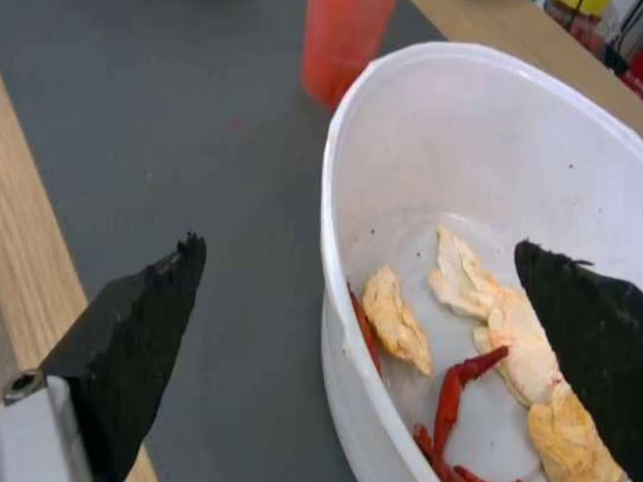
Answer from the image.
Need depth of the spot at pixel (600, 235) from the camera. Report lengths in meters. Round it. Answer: approximately 0.24 m
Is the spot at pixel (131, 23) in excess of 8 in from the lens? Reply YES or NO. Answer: YES
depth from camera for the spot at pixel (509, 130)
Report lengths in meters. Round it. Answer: approximately 0.25 m
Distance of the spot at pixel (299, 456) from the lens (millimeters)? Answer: approximately 213 mm
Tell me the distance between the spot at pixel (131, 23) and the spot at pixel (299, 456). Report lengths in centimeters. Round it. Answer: approximately 31 cm
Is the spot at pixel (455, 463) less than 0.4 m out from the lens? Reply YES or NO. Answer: YES
